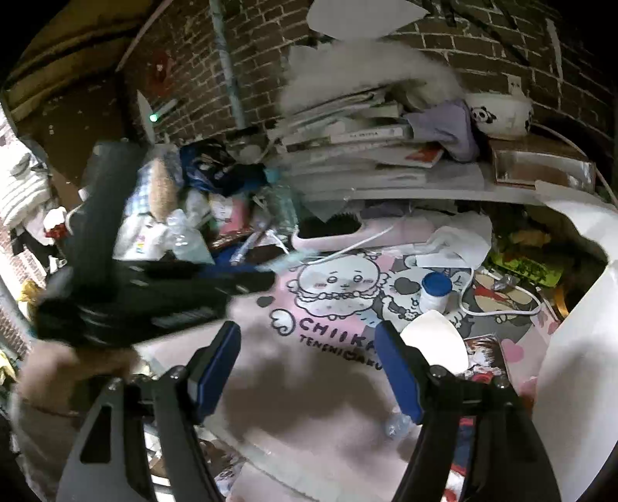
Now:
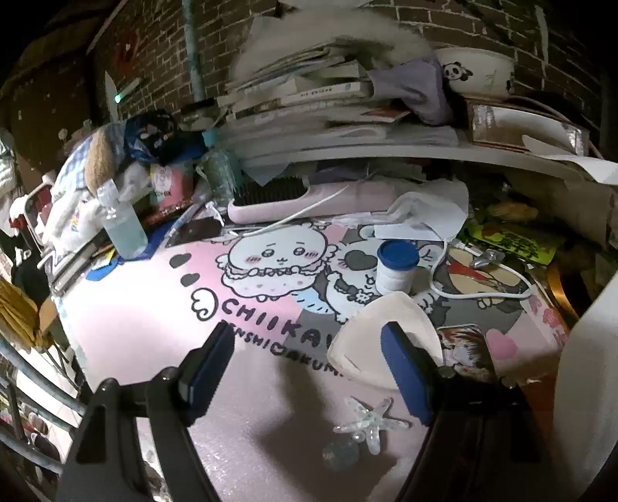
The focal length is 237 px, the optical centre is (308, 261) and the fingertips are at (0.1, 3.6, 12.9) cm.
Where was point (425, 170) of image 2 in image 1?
[457, 202]
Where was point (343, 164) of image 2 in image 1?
[389, 201]
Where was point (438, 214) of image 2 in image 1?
[467, 246]
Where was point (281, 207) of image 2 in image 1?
[341, 240]
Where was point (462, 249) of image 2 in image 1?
[486, 274]
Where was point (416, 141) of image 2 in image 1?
[450, 185]
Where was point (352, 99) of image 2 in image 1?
[394, 140]
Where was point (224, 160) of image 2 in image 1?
[286, 195]
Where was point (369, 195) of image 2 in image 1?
[411, 230]
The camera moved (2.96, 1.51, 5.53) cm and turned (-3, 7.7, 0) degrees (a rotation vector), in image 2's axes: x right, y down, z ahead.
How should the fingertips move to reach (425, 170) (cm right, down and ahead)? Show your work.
Same point in image 1: (457, 202)
Lens distortion: too large to triangulate
Estimated depth ≈ 27.5 cm
Right of the camera ≈ 15.8 cm
Down from the camera ≈ -12.4 cm
From the fingertips = (right, down, depth) - fingertips = (15.8, -12.4, 27.5) - (0.1, 3.6, 12.9) = (15.7, -16.0, 14.6) cm
Would the fingertips close on that exact spot? no
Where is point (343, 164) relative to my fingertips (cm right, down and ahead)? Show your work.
Same point in image 1: (389, 201)
Lens distortion: too large to triangulate
Estimated depth ≈ 26.3 cm
Right of the camera ≈ 4.1 cm
Down from the camera ≈ -11.5 cm
From the fingertips = (right, down, depth) - fingertips = (4.1, -11.5, 26.3) - (0.1, 3.6, 12.9) = (4.0, -15.1, 13.4) cm
Would the fingertips close on that exact spot? no
